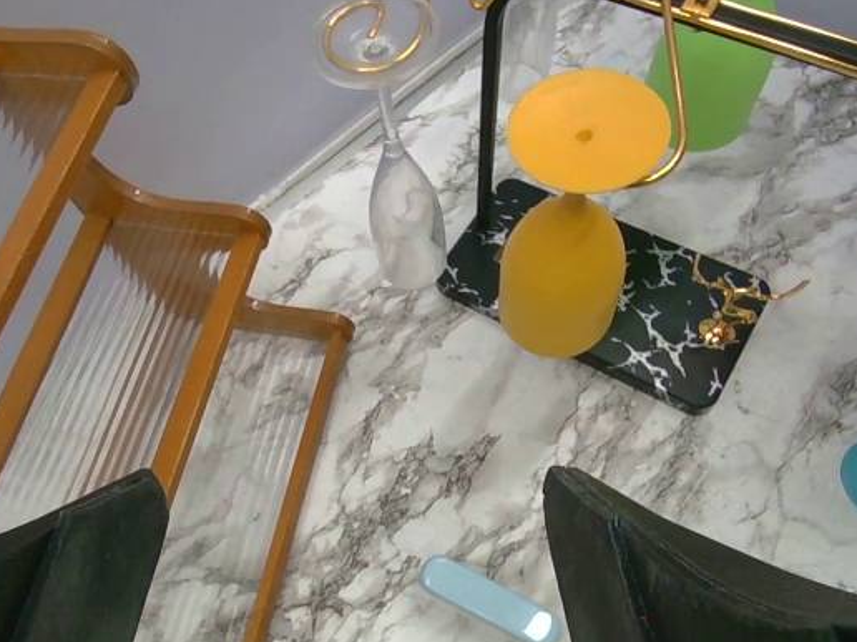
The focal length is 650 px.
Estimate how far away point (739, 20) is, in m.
0.33
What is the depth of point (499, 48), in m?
0.43
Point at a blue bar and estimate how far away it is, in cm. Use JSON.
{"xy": [487, 601], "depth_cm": 45.5}
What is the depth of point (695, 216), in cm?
61.2
